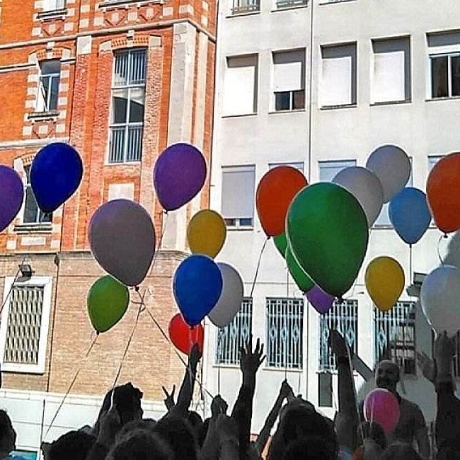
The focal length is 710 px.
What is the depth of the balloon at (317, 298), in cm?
698.4
